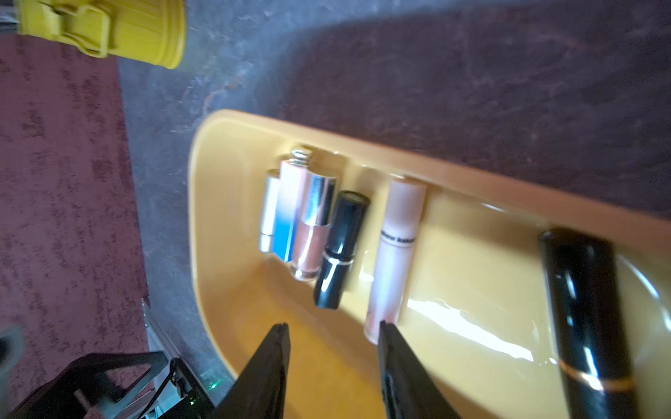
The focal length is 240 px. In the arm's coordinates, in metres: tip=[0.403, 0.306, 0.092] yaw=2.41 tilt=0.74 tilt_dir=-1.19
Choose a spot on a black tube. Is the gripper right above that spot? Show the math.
Black tube: pixel (599, 387)
Spot straight below the gripper: (385, 291)
Gap right in the picture ≈ 0.082 m
Gap up in the picture ≈ -0.009 m
Picture right, in the arm's axes = (cos(yaw), sin(yaw)) = (cos(2.41), sin(2.41)) = (-0.744, 0.668)
Picture up, in the arm's axes = (-sin(yaw), cos(yaw)) = (-0.668, -0.744)
Move = gap right * picture right + gap up * picture up = 0.082 * (-0.744, 0.668) + (-0.009) * (-0.668, -0.744) = (-0.055, 0.061) m
New position = tip + move = (0.403, 0.306) + (-0.055, 0.061) = (0.348, 0.367) m
Length of the move = sqrt((-0.055)^2 + 0.061^2) = 0.082 m
Lined up (within 0.02 m)? 0.082 >= 0.02, so no
